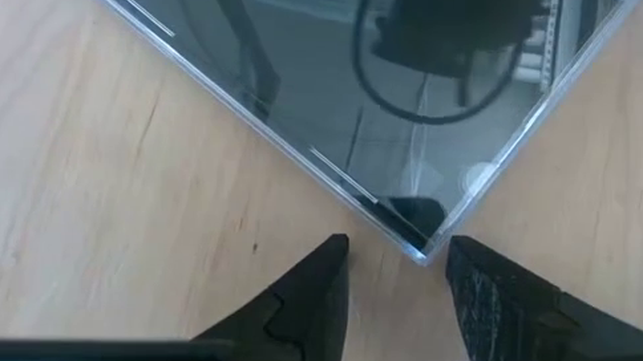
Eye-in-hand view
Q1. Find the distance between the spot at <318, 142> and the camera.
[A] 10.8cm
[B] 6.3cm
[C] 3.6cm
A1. A

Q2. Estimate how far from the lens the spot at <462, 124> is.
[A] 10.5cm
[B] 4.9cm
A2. A

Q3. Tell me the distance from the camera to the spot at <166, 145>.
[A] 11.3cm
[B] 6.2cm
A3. A

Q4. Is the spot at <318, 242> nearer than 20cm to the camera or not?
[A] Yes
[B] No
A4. A

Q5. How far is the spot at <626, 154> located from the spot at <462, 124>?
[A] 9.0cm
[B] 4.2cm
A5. B

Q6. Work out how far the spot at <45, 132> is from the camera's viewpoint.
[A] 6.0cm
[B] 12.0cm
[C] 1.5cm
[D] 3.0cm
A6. B

